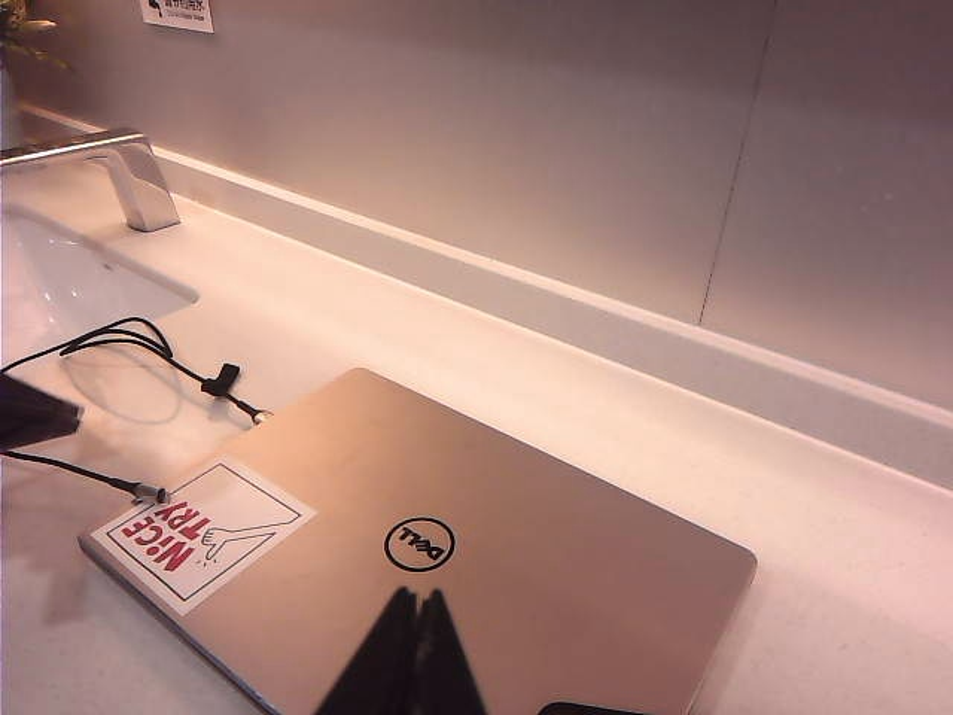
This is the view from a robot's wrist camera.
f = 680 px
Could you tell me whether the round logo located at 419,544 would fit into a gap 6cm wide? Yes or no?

yes

